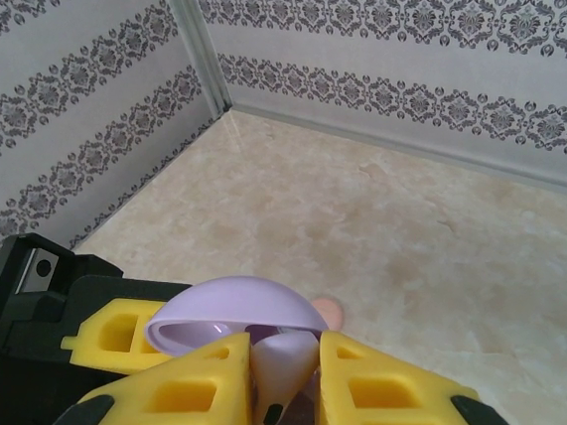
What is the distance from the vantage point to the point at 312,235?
56.9cm

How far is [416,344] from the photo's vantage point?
1.434ft

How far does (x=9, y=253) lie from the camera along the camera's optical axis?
0.543 ft

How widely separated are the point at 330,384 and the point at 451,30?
1.808 feet

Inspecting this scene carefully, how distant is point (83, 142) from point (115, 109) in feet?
0.273

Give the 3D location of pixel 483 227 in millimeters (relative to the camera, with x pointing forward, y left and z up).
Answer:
(517, -265, -20)

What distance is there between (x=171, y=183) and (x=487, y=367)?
1.859 ft

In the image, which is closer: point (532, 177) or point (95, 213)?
point (532, 177)

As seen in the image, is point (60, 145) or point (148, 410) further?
point (60, 145)

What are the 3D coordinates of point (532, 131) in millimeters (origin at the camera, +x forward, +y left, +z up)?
(530, -341, 111)

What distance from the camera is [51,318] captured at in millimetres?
136

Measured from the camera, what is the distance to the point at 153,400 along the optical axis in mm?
67

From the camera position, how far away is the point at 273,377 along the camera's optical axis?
0.086 meters

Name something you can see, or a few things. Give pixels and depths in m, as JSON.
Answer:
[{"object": "pale purple earbud", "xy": [283, 361], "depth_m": 0.086}, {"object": "worktop", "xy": [410, 223], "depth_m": 0.547}]

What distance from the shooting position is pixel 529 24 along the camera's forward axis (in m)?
0.446

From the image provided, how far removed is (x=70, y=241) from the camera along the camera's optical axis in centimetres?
72.2

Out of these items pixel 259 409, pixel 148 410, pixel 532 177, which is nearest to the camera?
pixel 148 410

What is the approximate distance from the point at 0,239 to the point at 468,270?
0.700m
